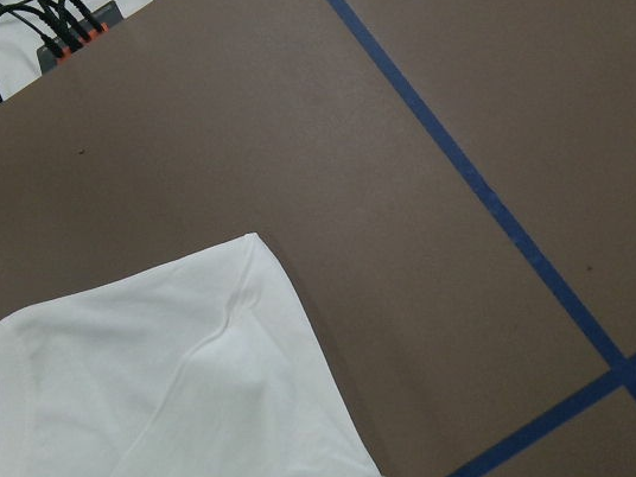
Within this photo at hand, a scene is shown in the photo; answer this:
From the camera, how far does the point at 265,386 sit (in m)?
0.334

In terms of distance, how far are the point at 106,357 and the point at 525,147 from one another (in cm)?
30.3

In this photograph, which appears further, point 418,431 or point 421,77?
point 421,77

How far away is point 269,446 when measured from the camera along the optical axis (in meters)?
0.324

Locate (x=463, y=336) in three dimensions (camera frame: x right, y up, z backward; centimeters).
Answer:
(8.6, -5.8, -32.4)

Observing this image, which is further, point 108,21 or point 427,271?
point 108,21

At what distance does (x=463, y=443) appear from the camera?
30.9 cm

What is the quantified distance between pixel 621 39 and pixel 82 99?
0.381m

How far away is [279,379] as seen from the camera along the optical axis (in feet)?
1.095

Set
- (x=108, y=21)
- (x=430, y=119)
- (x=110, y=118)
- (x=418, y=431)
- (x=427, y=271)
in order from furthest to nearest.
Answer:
(x=108, y=21), (x=110, y=118), (x=430, y=119), (x=427, y=271), (x=418, y=431)

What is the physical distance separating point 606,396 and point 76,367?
32.6 centimetres

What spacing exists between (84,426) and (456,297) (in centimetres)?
24.9

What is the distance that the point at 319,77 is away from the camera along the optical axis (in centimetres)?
38.8

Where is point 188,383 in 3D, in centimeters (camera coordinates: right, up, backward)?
(-8.2, -9.2, -34.5)

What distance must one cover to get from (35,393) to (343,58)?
30.9cm

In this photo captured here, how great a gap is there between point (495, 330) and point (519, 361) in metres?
0.021

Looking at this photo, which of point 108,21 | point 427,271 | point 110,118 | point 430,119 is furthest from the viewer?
point 108,21

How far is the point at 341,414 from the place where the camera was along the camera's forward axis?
1.051 feet

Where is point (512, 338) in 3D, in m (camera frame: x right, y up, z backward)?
(0.113, -0.059, -0.319)

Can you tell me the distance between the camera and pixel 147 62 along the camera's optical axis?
417 millimetres

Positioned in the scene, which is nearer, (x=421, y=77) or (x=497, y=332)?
(x=497, y=332)

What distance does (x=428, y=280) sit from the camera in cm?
33.6

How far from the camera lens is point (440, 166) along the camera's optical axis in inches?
13.97
